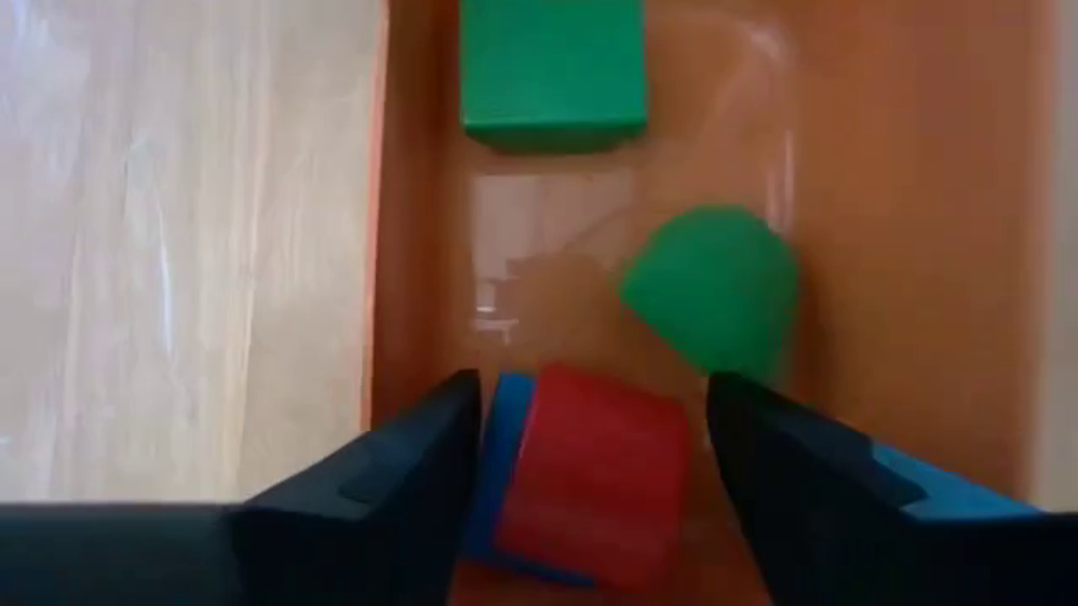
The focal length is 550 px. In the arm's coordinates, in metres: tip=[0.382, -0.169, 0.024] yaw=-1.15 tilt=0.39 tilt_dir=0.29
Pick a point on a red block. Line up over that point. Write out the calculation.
Red block: pixel (593, 477)
Going straight down, the gripper lands at: (593, 403)
Error right in the image: about -0.002 m
Error up in the image: about -0.011 m
Image right, in the arm's axes = (cos(yaw), sin(yaw)) = (cos(-1.15), sin(-1.15)) = (0.408, -0.913)
Image up, in the arm's axes = (-sin(yaw), cos(yaw)) = (0.913, 0.408)
Move = error right * image right + error up * image up = -0.002 * (0.408, -0.913) + (-0.011) * (0.913, 0.408) = (-0.011, -0.003) m
Target = tip + move = (0.382, -0.169) + (-0.011, -0.003) = (0.371, -0.172) m
Distance to move = sqrt((-0.011)^2 + (-0.003)^2) = 0.011 m
Lined up already (within 0.02 m)? 0.011 < 0.02, so yes
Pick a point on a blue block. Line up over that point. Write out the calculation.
Blue block: pixel (507, 455)
Going straight down, the gripper lands at: (593, 403)
Error right in the image: about -0.017 m
Error up in the image: about -0.009 m
Image right, in the arm's axes = (cos(yaw), sin(yaw)) = (cos(-1.15), sin(-1.15)) = (0.408, -0.913)
Image up, in the arm's axes = (-sin(yaw), cos(yaw)) = (0.913, 0.408)
Move = error right * image right + error up * image up = -0.017 * (0.408, -0.913) + (-0.009) * (0.913, 0.408) = (-0.015, 0.012) m
Target = tip + move = (0.382, -0.169) + (-0.015, 0.012) = (0.367, -0.157) m
Distance to move = sqrt((-0.015)^2 + 0.012^2) = 0.019 m
Lined up already (within 0.02 m)? 0.019 < 0.02, so yes
